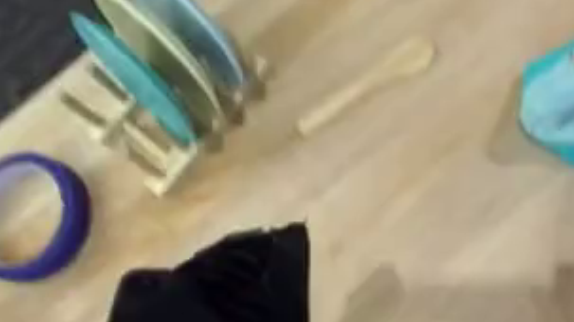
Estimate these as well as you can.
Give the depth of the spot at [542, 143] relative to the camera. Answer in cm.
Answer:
42.1 cm
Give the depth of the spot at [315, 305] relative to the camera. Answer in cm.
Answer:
45.6 cm
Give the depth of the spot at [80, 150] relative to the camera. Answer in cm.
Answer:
54.3 cm
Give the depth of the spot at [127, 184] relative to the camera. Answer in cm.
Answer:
52.2 cm
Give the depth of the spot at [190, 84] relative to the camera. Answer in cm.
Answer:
44.8 cm
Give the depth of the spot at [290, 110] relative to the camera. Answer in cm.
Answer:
50.5 cm
